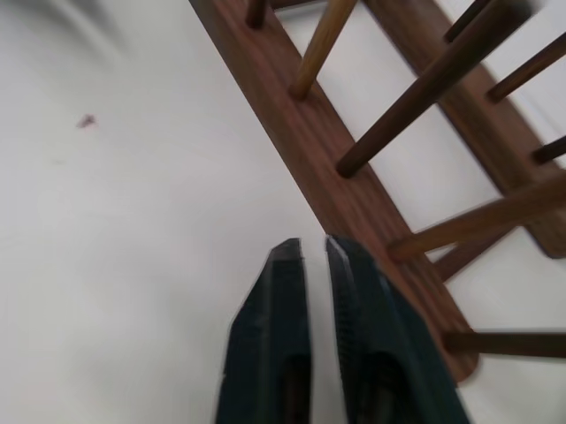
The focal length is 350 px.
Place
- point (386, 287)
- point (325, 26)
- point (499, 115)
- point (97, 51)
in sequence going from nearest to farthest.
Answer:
point (386, 287)
point (325, 26)
point (97, 51)
point (499, 115)

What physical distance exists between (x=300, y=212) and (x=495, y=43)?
8.7 cm

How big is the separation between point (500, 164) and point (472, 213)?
0.355 feet

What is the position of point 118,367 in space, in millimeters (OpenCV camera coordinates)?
(-47, 46, 102)

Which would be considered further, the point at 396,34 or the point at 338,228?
the point at 396,34

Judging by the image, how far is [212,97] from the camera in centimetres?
14.8

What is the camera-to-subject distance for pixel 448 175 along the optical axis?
17.1 centimetres

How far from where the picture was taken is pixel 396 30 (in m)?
0.192

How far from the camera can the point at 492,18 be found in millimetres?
66

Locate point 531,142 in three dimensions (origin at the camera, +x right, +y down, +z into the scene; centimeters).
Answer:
(12.7, -3.5, 17.3)

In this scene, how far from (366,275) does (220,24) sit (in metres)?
0.123

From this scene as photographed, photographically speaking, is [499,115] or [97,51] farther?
[499,115]

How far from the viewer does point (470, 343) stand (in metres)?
0.112

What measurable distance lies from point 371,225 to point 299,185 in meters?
0.035

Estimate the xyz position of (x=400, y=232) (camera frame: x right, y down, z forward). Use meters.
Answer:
(0.043, 0.007, 0.125)

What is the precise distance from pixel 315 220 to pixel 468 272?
0.068m

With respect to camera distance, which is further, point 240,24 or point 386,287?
point 240,24

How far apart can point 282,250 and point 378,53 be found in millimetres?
151

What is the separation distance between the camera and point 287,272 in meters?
0.077

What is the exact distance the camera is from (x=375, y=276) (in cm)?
7.5

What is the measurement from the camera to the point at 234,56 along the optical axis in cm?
14.5

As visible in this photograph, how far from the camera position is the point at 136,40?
14.5 centimetres

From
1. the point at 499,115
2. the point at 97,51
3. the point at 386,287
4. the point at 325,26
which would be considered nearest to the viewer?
the point at 386,287
